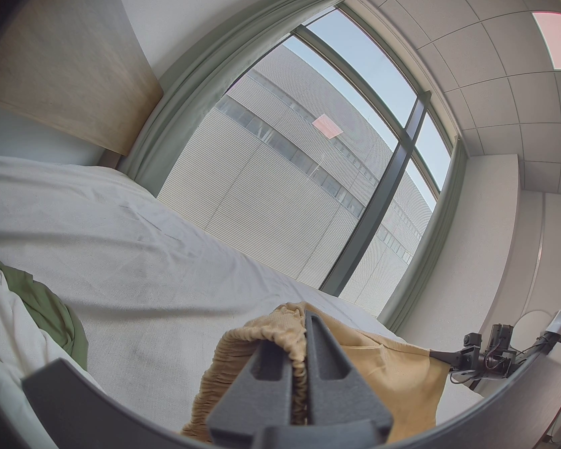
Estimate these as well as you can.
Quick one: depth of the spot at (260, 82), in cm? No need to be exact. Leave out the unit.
100
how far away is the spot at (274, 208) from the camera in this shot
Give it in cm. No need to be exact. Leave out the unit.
116
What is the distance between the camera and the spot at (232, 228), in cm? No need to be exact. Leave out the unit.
110
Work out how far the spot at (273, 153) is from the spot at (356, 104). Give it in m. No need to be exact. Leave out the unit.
0.91
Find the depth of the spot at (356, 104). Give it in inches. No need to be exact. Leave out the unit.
49
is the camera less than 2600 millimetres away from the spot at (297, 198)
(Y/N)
Y
